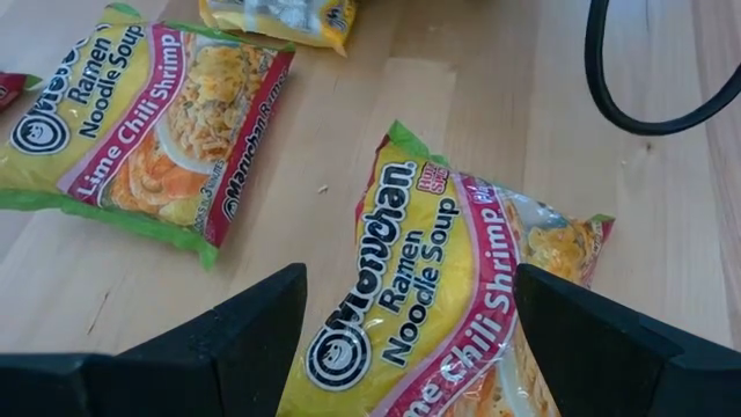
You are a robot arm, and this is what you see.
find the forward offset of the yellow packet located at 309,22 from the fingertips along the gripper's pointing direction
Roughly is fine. 7 in
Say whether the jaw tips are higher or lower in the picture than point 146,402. higher
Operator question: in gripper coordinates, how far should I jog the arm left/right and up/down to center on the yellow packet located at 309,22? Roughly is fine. 2 in left, then 4 in up
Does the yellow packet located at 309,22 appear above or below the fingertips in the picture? above
